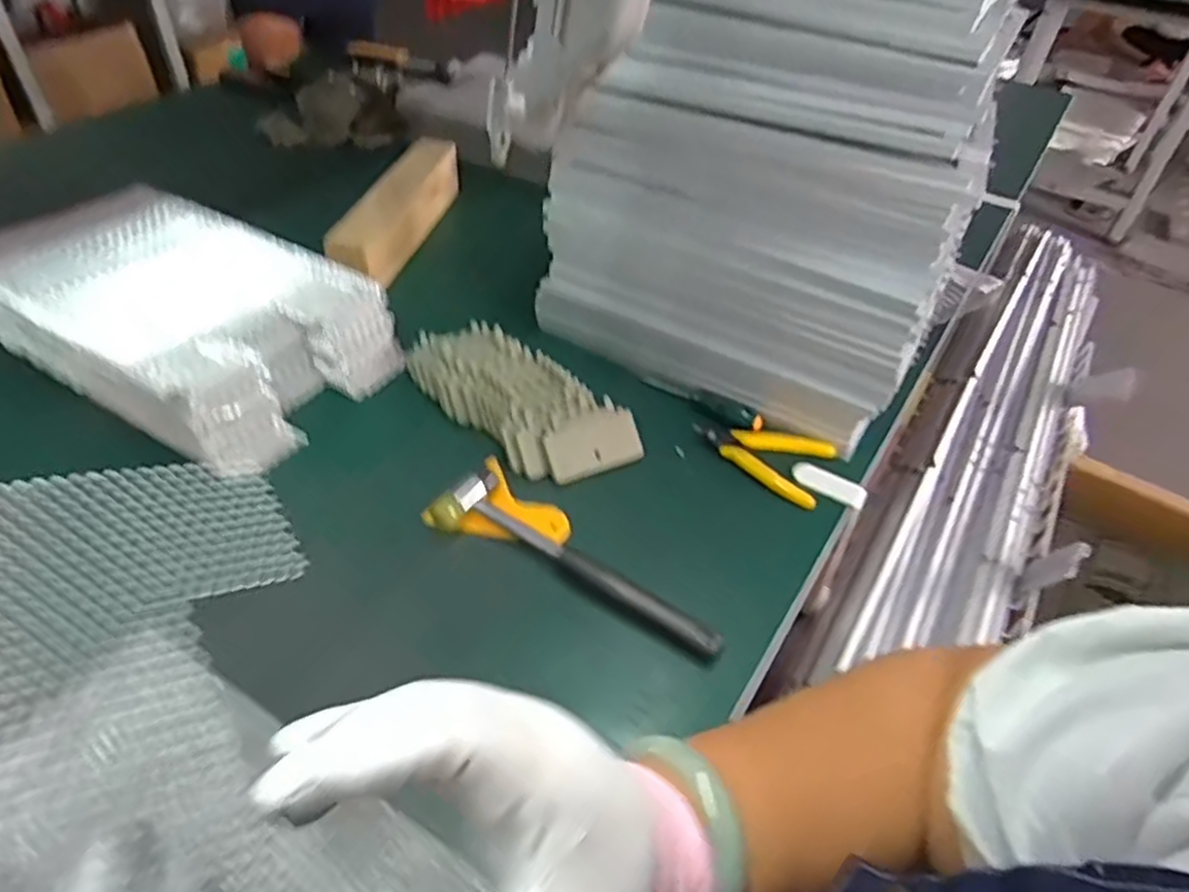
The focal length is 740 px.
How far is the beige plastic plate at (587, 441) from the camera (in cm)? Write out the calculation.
Edges: (546, 458), (637, 428)
True span across the line of sight ~ 8.3 cm
Span in pixels = sqrt((637 - 546)**2 + (458 - 428)**2) = 96 px
Distance = focal length * true span / span in pixels = 740 * 8.3 / 96 = 64.0 cm
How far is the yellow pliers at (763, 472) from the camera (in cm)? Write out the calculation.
Edges: (696, 423), (814, 510)
True span across the line of sight ~ 13.1 cm
Span in pixels = sqrt((814 - 696)**2 + (510 - 423)**2) = 147 px
Distance = focal length * true span / span in pixels = 740 * 13.1 / 147 = 65.9 cm
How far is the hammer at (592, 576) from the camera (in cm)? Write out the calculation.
Edges: (435, 499), (723, 643)
True span across the line of sight ~ 24.1 cm
Span in pixels = sqrt((723 - 435)**2 + (643 - 499)**2) = 322 px
Distance = focal length * true span / span in pixels = 740 * 24.1 / 322 = 55.4 cm
